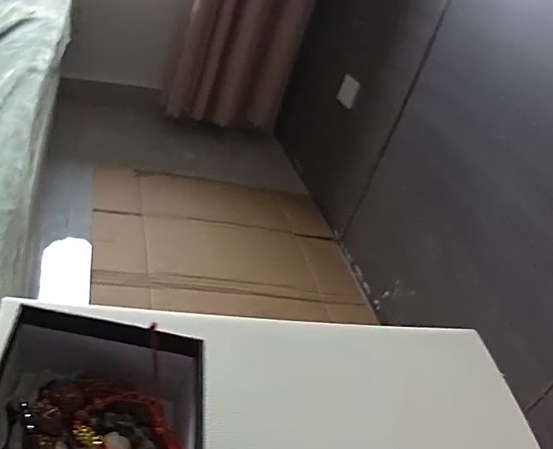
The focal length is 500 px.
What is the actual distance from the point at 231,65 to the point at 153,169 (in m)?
0.466

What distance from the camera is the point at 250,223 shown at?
134.5cm

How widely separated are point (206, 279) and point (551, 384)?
2.456 feet

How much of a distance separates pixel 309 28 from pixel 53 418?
173.5cm

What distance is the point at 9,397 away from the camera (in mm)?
210

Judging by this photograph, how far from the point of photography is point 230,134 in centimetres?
180.1

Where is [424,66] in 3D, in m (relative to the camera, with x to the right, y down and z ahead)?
(0.372, -0.392, 1.138)

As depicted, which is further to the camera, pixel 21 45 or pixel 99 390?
pixel 21 45

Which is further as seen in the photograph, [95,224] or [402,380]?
[95,224]

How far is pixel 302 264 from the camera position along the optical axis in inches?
50.04

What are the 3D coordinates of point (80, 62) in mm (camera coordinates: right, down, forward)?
(-651, -595, 1584)

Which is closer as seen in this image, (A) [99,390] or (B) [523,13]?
(A) [99,390]

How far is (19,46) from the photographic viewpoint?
0.758 m

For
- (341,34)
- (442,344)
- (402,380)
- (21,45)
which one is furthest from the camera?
(341,34)

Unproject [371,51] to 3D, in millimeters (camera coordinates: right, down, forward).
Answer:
(287, -500, 1350)

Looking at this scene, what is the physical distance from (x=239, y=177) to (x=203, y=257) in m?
0.448

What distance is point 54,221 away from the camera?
108.2 cm

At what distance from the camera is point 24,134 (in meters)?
0.536

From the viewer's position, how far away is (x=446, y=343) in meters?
0.442

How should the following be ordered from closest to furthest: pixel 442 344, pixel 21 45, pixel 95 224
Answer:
pixel 442 344 → pixel 21 45 → pixel 95 224

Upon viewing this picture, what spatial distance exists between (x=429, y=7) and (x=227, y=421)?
1.152 metres

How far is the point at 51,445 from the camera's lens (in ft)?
0.663

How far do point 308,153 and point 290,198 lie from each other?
0.666 ft
